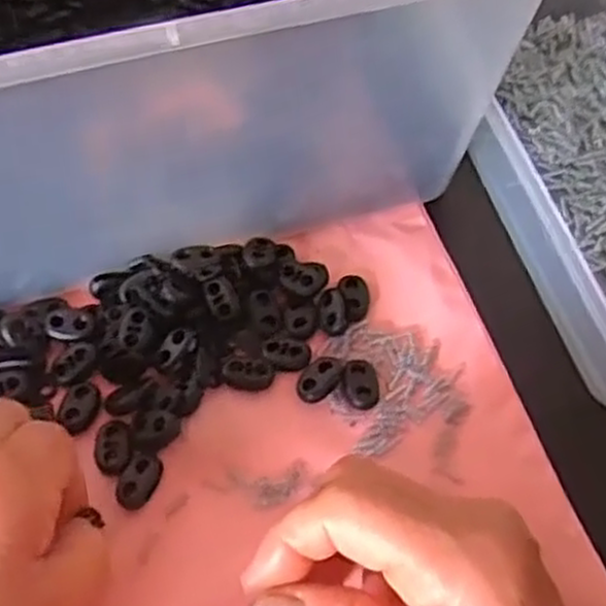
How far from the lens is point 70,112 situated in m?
0.383

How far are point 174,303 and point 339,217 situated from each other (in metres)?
0.085

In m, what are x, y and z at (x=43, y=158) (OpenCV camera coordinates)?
(-0.118, -0.066, 0.374)

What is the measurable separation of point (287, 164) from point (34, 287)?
12.6 centimetres

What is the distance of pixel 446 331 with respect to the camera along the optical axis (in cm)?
35.0

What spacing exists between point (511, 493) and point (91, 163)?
0.237 m

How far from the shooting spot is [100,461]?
0.321 meters

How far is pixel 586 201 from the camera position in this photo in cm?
38.0

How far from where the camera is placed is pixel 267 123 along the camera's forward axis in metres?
0.389

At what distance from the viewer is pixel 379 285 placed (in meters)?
0.364

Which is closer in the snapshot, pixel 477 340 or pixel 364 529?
pixel 364 529

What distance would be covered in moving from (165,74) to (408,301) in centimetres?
16.4

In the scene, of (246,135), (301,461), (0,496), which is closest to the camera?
(0,496)

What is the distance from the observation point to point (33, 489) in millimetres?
241

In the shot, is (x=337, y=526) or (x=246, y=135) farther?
(x=246, y=135)

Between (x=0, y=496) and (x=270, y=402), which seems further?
(x=270, y=402)

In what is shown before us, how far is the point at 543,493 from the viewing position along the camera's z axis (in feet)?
1.007

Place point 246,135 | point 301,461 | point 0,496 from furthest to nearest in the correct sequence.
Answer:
point 246,135
point 301,461
point 0,496

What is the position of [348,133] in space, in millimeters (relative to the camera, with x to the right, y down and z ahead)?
(21, -79, 378)

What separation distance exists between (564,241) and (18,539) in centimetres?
22.4

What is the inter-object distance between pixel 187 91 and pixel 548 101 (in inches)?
7.12

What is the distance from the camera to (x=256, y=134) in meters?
0.388

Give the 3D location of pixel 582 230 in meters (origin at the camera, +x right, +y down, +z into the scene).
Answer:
(0.129, -0.034, 0.372)
